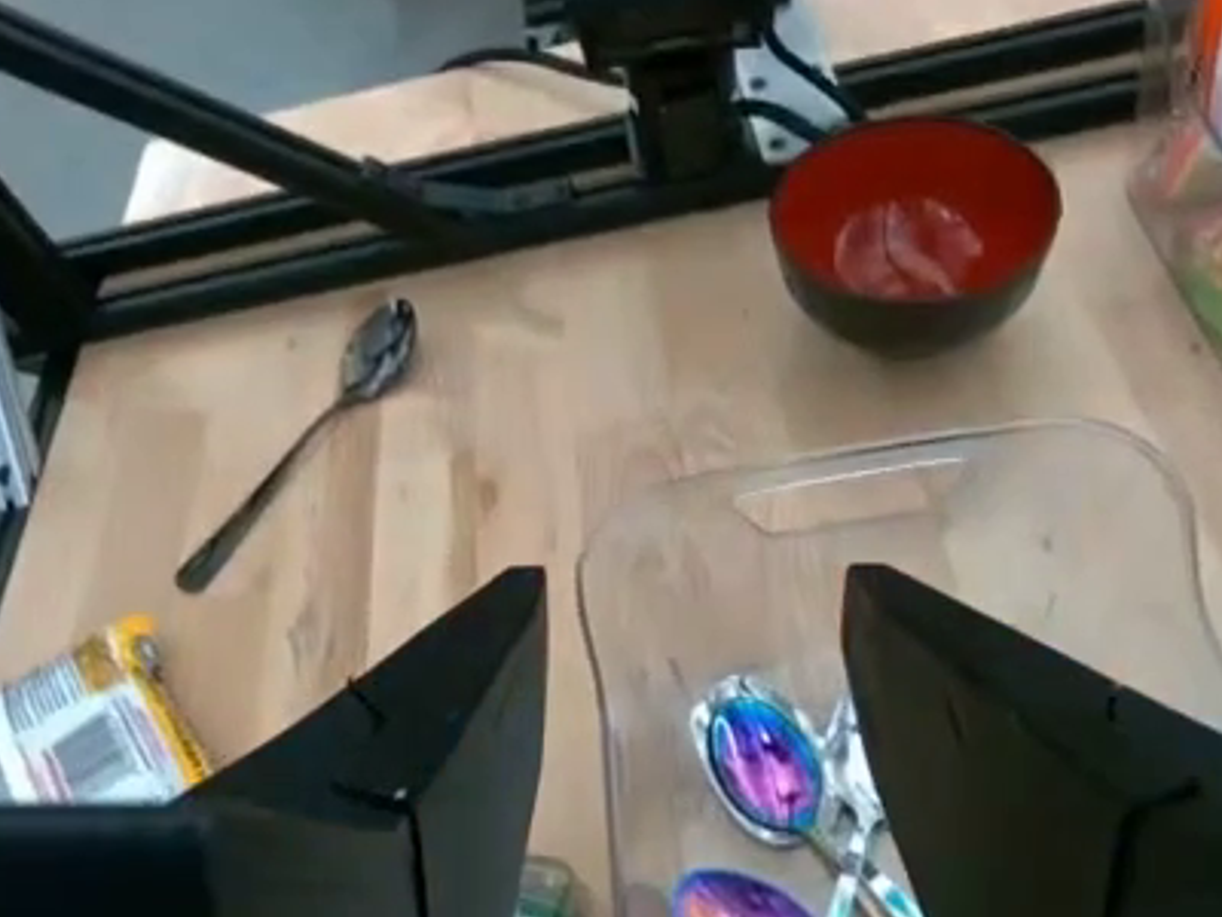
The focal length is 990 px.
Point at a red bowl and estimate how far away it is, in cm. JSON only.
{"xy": [914, 203], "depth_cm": 43.4}
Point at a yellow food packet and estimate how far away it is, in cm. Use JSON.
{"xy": [80, 738], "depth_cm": 35.9}
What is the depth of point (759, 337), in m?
0.463
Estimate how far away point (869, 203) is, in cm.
43.6
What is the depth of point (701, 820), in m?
0.339
